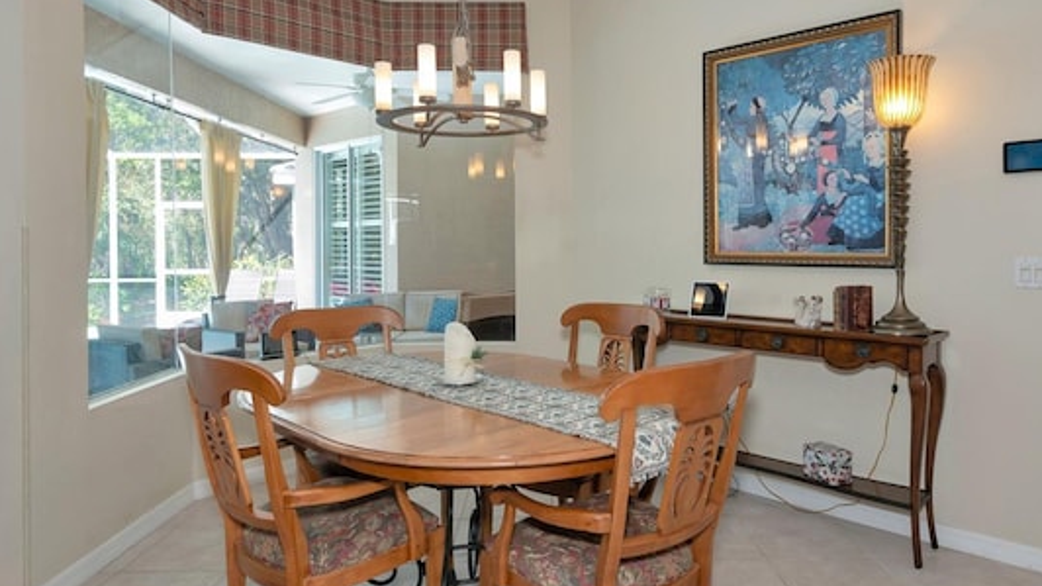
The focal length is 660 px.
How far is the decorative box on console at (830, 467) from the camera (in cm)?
273.8
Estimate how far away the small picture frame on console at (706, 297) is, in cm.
325.2
